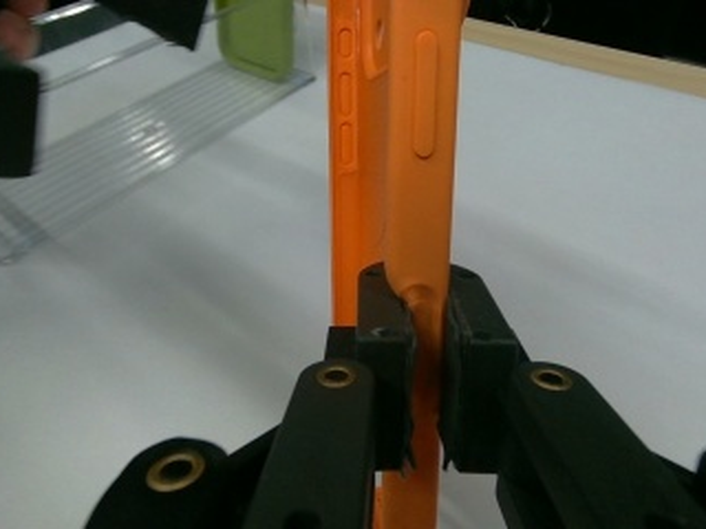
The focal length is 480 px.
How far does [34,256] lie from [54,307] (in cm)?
4.5

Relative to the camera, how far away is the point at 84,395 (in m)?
0.202

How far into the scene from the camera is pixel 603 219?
0.245 m

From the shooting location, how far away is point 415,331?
0.277ft

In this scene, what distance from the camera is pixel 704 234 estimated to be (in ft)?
0.760

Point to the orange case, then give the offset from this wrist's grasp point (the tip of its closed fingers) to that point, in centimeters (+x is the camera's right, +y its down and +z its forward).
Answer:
(398,133), offset (-0.5, -2.7, -3.6)

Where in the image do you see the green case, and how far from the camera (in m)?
(261, 38), 0.356 m

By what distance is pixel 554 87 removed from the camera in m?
0.341

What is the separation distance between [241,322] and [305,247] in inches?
2.07

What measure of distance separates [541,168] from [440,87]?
0.229m

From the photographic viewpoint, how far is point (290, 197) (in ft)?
0.915

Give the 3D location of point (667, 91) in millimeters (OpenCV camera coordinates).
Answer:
(218, -120, 324)

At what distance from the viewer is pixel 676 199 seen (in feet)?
0.822

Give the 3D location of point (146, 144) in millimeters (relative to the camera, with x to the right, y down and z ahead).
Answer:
(-139, -81, 328)

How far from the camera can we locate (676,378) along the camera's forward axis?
18.3 centimetres

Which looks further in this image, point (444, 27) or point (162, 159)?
point (162, 159)

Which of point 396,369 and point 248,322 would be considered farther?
point 248,322

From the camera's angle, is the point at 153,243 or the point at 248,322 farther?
the point at 153,243

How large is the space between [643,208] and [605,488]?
0.244 metres
